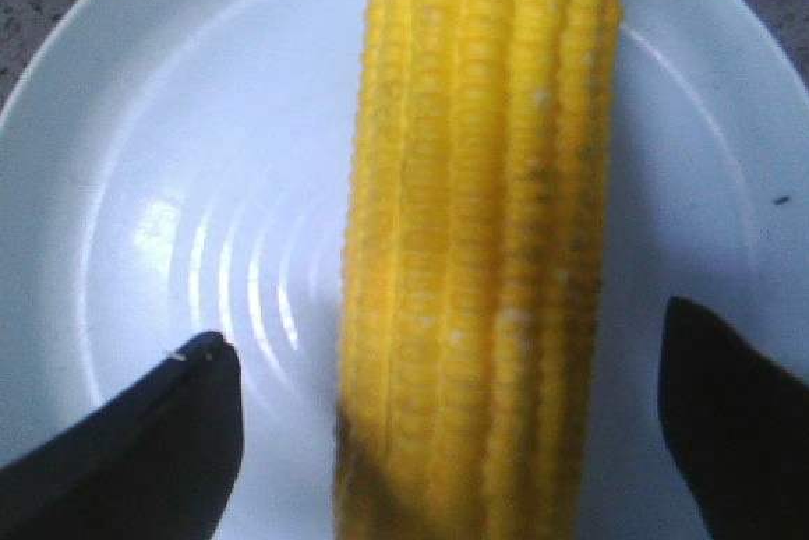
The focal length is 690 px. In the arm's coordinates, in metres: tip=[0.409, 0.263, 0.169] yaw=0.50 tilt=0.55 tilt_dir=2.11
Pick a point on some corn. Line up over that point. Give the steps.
Corn: pixel (472, 247)
Spot straight below the gripper: (459, 377)
Offset right in the image ≈ 0.003 m
Offset up in the image ≈ 0.021 m
Image right, in the arm's axes = (cos(yaw), sin(yaw)) = (cos(0.50), sin(0.50)) = (0.878, 0.479)
Image up, in the arm's axes = (-sin(yaw), cos(yaw)) = (-0.479, 0.878)
Move = offset right · image right + offset up · image up = 0.003 · (0.878, 0.479) + 0.021 · (-0.479, 0.878) = (-0.007, 0.020) m
Target = tip + move = (0.409, 0.263) + (-0.007, 0.020) = (0.402, 0.283) m
Length of the move = √((-0.007)² + 0.020²) = 0.021 m
Lined up before moving (within 0.02 m)? 0.021 ≥ 0.02, so no
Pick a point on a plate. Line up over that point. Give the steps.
Plate: pixel (175, 138)
Spot straight below the gripper: (459, 377)
Offset right in the image ≈ -0.066 m
Offset up in the image ≈ 0.053 m
Image right, in the arm's axes = (cos(yaw), sin(yaw)) = (cos(0.50), sin(0.50)) = (0.878, 0.479)
Image up, in the arm's axes = (-sin(yaw), cos(yaw)) = (-0.479, 0.878)
Move = offset right · image right + offset up · image up = -0.066 · (0.878, 0.479) + 0.053 · (-0.479, 0.878) = (-0.083, 0.015) m
Target = tip + move = (0.409, 0.263) + (-0.083, 0.015) = (0.326, 0.278) m
Length of the move = √((-0.083)² + 0.015²) = 0.084 m
Lined up before moving (within 0.02 m)? 0.084 ≥ 0.02, so no
